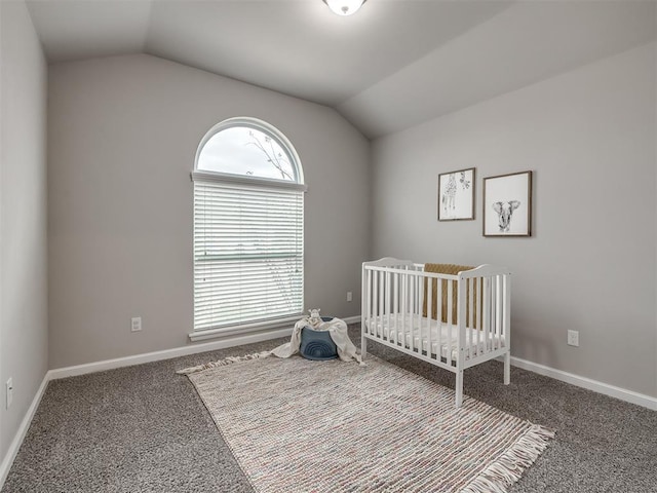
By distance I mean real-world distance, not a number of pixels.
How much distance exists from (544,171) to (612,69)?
0.71m

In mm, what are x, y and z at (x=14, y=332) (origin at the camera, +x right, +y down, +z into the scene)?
(-1546, 423, 1636)

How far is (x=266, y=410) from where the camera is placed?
6.48ft

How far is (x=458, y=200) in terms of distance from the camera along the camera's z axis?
3076mm

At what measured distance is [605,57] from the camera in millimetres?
2168

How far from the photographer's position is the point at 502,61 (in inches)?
96.1

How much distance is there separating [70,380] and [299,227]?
2.25 m

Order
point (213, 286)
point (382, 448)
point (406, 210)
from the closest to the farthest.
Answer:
point (382, 448)
point (213, 286)
point (406, 210)

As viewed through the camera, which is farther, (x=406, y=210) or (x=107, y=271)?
(x=406, y=210)

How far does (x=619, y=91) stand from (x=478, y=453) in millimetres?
2352

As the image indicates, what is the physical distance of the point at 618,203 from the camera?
7.02 feet

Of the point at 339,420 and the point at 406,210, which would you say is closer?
the point at 339,420

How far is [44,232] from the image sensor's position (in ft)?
7.50

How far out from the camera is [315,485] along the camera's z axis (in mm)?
1375

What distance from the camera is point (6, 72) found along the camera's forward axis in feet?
4.94

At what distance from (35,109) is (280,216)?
1970 mm

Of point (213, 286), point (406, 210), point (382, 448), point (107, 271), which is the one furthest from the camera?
point (406, 210)

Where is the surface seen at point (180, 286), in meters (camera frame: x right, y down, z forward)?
(-1.28, 0.34, 2.87)

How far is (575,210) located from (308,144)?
96.2 inches

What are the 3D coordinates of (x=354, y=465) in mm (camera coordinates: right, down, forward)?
(118, 987, 1494)

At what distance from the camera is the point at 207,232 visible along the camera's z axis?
302 centimetres

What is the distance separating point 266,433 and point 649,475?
174cm

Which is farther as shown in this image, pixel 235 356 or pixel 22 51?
pixel 235 356
